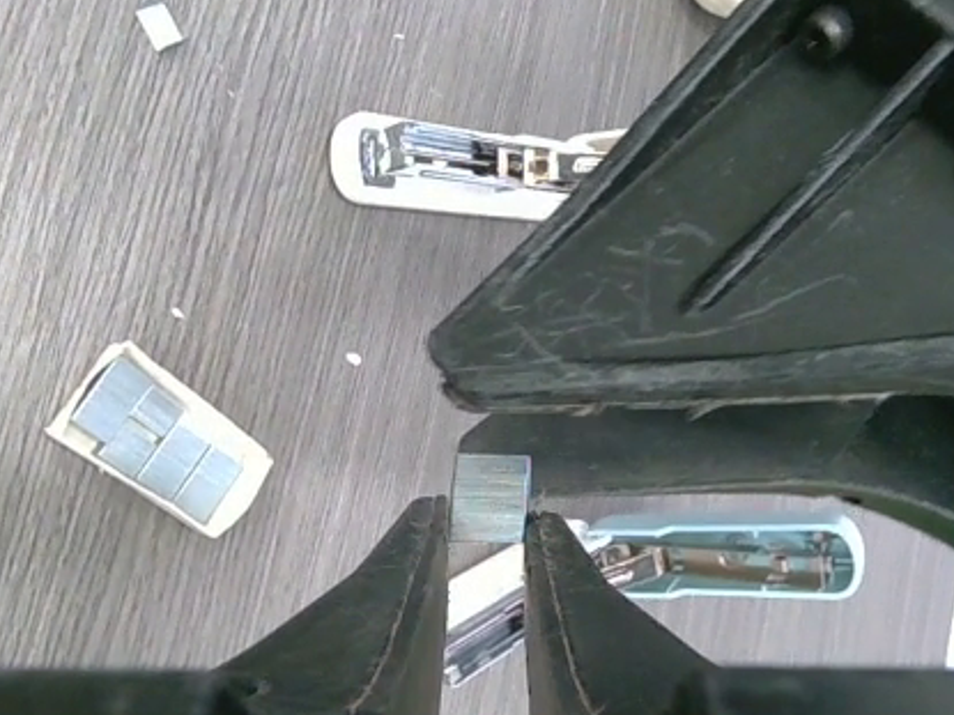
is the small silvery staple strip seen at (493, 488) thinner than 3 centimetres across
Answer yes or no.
yes
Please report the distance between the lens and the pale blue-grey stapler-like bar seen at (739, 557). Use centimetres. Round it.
33 centimetres
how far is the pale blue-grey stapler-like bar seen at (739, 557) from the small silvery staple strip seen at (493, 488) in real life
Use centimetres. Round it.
20 centimetres
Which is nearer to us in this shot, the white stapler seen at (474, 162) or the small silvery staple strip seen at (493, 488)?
the small silvery staple strip
